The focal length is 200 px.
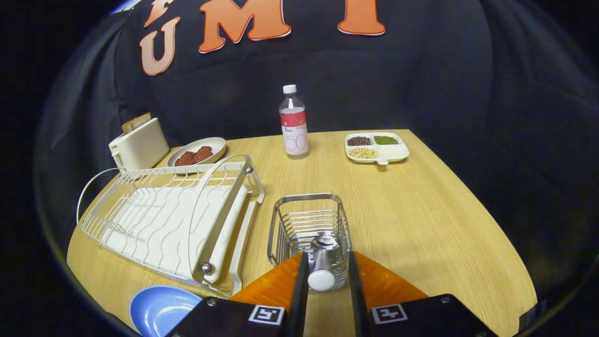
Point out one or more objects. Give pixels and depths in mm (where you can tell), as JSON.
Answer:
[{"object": "wire basket", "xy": [309, 222]}, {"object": "white spoon handle", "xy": [321, 271]}, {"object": "dish rack", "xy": [166, 222], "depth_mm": 304}]

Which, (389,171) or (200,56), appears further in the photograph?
(200,56)

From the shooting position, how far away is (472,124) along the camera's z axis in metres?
0.53

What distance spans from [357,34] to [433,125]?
0.45 meters

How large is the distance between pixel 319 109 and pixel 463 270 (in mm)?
627

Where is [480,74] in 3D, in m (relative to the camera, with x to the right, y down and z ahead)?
(0.615, -0.399, 0.410)

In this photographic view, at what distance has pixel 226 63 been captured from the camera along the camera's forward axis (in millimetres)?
576

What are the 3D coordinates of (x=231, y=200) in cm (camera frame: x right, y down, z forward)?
(-9.1, 4.7, 25.7)

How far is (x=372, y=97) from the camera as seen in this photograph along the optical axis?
0.59 meters

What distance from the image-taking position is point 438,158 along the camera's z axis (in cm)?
41.1

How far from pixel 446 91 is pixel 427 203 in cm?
52.5

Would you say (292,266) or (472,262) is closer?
(292,266)

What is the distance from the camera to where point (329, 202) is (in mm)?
332

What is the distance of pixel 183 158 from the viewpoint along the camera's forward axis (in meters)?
0.54

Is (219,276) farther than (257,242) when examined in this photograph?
No

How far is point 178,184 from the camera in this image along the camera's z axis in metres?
0.43

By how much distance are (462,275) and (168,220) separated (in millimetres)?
477

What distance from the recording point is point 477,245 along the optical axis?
0.18 metres
